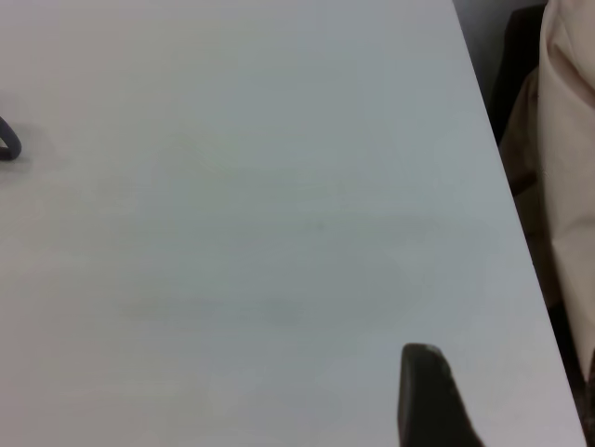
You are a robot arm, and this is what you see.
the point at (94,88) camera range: 62 cm.
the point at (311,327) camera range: 49 cm.
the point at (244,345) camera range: 48 cm.
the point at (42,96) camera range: 62 cm.
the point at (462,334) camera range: 50 cm.
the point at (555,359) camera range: 49 cm.
